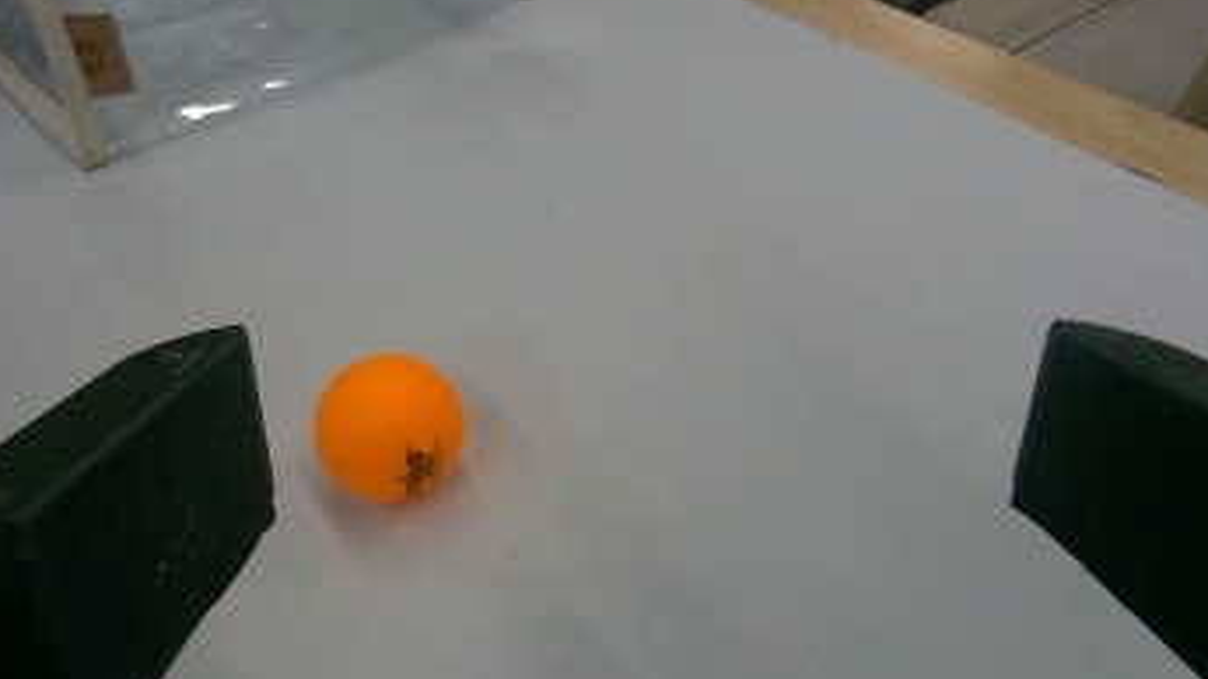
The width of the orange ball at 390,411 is 1.5 inches.
